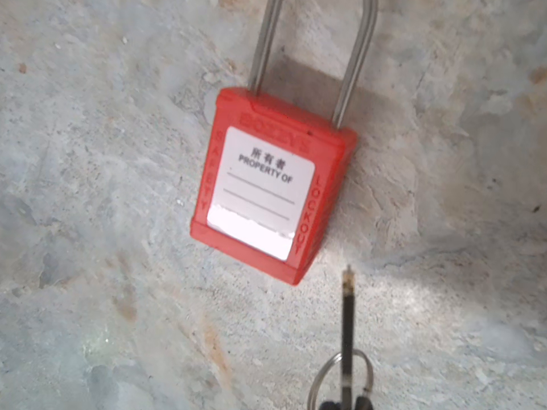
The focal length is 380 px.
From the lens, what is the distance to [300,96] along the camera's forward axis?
0.122 metres

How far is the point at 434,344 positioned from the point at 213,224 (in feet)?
0.275

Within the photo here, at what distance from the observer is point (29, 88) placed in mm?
161

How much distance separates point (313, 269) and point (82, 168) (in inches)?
3.82

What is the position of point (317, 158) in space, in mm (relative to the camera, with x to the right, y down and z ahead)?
(13, -12, 104)

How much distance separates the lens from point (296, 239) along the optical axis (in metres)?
0.114

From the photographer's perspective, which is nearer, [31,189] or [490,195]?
[490,195]

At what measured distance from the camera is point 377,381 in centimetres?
13.9

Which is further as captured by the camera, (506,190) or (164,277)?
(164,277)

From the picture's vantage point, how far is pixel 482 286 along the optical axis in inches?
4.51

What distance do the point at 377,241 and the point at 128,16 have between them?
10.9 centimetres

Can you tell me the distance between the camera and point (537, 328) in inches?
4.38

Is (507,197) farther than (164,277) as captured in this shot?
No

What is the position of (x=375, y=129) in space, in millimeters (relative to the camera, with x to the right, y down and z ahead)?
(32, -22, 115)

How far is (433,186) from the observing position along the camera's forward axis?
0.113m

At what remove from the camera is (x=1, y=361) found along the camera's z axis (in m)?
0.219

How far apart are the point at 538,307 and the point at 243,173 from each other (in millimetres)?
100

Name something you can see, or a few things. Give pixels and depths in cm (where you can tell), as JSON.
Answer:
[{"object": "key", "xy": [347, 321]}, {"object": "red padlock", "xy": [276, 186], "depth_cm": 11.2}, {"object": "table", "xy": [15, 74], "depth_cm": 16.2}]
